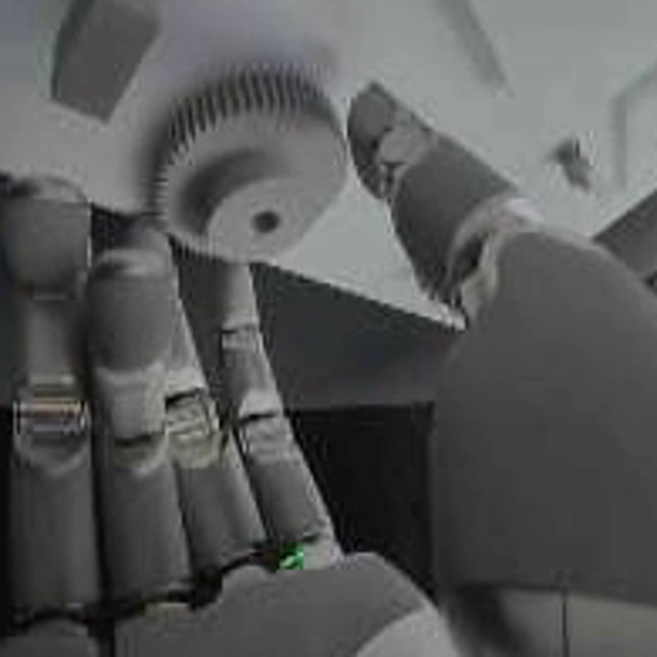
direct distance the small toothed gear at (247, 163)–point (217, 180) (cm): 1.0
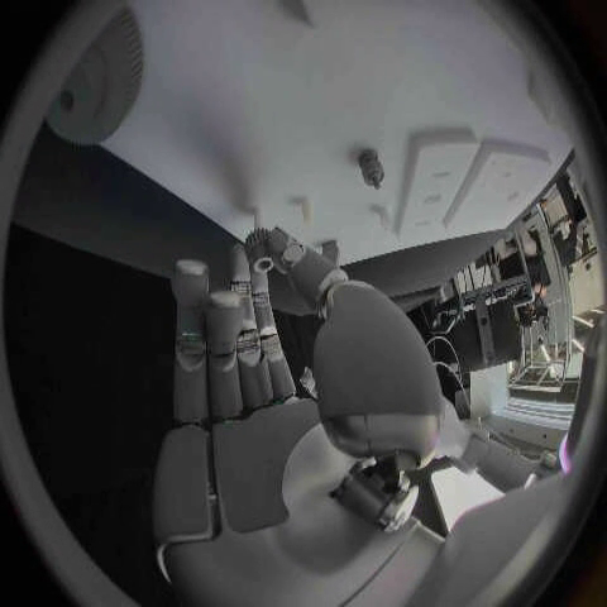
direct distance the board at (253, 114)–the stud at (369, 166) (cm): 7.1
